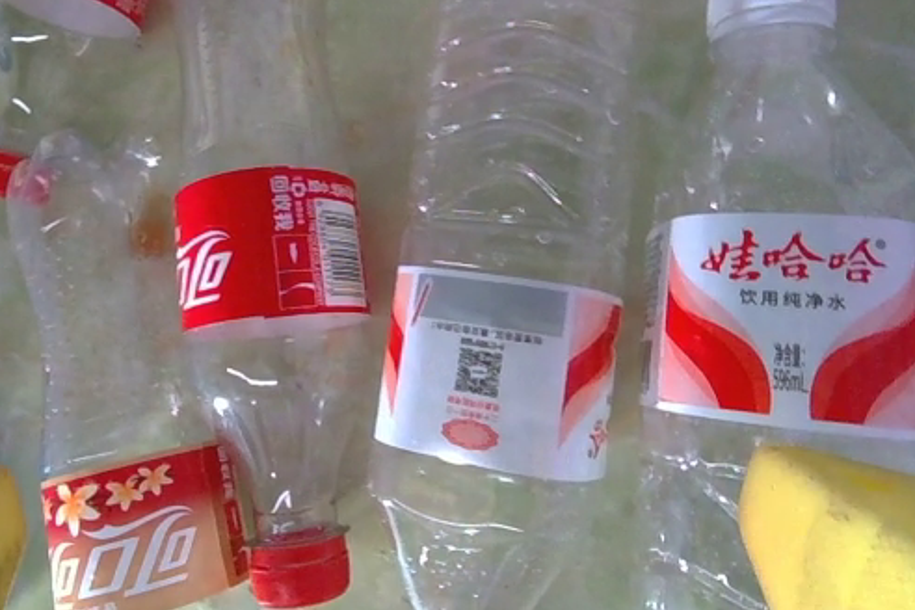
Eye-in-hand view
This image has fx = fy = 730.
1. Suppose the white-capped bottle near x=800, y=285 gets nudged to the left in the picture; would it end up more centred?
yes
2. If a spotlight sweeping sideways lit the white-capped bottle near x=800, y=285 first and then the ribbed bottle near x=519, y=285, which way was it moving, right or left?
left
